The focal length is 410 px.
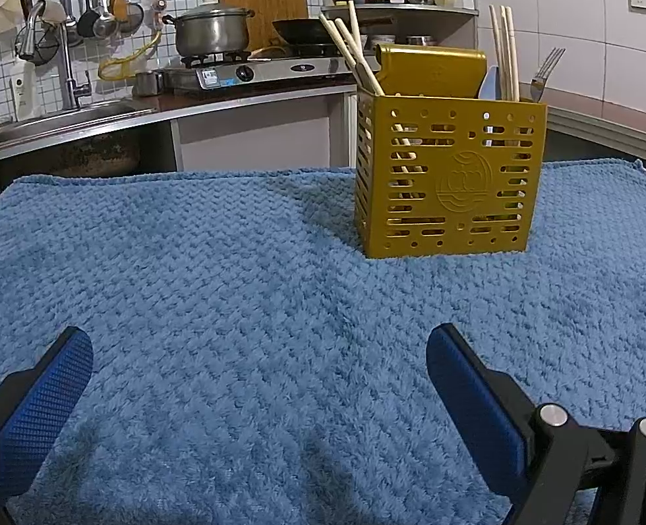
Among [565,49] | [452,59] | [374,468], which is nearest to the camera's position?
[374,468]

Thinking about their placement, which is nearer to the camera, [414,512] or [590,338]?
[414,512]

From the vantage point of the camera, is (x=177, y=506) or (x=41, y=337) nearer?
(x=177, y=506)

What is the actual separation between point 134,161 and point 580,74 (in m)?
1.72

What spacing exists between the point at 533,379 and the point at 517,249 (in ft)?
0.52

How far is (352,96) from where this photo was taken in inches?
50.12

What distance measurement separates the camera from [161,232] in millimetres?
360

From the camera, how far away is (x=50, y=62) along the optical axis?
3.505ft

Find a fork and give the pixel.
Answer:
(544, 70)

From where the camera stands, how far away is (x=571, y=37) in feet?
4.16

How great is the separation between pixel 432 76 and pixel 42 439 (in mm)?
368

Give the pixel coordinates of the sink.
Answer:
(60, 123)

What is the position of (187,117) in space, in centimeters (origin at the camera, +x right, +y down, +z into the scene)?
(-36.0, -39.0, 100.4)

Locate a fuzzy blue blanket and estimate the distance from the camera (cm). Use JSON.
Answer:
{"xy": [231, 324], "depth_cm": 25.6}

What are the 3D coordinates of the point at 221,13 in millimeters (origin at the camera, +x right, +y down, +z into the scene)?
(-291, -762, 1052)

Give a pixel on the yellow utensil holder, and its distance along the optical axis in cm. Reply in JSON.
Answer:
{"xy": [449, 176], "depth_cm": 29.8}

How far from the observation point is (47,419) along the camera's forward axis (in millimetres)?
71

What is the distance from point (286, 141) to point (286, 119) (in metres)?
0.07

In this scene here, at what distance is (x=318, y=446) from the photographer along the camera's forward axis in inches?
7.16

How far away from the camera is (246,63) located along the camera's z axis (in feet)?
3.55

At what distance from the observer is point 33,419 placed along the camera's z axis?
0.215 feet

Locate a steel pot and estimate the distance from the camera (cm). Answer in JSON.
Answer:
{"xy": [211, 31], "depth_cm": 107.2}
